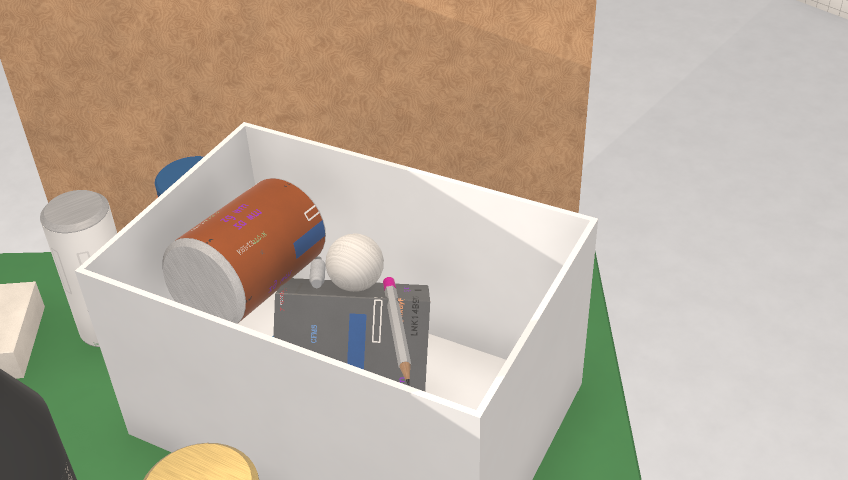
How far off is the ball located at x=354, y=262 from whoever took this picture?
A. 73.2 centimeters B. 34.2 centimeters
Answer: A. 73.2 centimeters
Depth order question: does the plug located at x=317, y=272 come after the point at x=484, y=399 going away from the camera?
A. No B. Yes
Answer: B. Yes
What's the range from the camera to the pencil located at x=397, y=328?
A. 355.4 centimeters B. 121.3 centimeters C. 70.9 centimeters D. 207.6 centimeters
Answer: C. 70.9 centimeters
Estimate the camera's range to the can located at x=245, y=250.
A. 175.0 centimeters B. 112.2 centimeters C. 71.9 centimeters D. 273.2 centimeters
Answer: C. 71.9 centimeters
